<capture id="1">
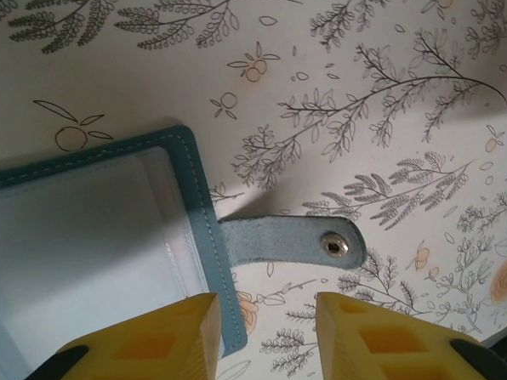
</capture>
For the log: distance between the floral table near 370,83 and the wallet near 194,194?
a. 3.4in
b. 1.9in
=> a
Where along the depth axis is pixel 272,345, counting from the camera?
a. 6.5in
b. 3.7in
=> a
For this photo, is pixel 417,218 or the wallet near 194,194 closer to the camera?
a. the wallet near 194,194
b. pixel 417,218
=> a
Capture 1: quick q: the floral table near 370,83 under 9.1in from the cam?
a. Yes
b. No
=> a
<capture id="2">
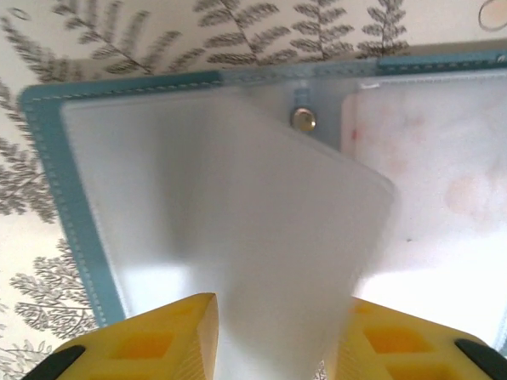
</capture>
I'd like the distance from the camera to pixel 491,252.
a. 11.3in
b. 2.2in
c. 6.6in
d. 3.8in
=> d
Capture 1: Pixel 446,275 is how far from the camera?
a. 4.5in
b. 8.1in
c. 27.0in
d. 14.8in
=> b
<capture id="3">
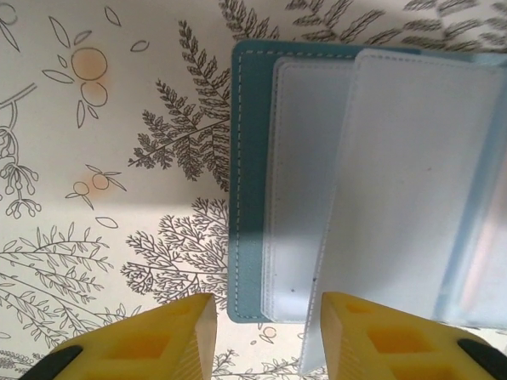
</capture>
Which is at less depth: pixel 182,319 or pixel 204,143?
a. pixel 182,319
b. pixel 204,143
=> a
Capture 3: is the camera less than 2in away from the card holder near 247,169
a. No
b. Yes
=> a
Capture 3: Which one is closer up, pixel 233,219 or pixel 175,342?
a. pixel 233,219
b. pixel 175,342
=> b
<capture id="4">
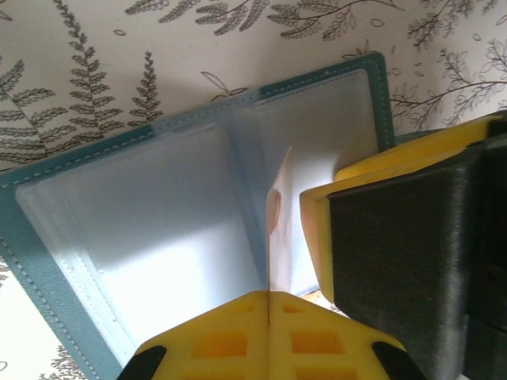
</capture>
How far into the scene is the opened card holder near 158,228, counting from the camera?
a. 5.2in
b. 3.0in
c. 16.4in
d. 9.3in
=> a
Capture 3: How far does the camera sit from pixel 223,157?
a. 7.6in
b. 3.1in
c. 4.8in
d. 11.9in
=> c
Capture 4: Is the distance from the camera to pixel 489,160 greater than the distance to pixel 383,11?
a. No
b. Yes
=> a
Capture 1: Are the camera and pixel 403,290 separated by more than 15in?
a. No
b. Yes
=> a
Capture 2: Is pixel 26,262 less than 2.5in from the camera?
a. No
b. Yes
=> a
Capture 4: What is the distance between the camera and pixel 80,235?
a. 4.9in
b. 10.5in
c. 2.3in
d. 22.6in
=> a
